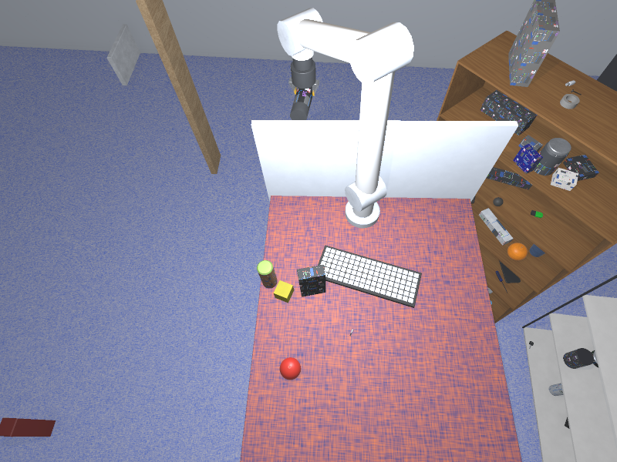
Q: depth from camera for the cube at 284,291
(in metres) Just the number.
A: 1.25
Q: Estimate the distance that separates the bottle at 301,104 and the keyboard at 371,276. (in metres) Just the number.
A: 0.64
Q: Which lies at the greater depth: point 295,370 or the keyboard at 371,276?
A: keyboard at 371,276
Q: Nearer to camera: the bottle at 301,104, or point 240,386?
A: bottle at 301,104
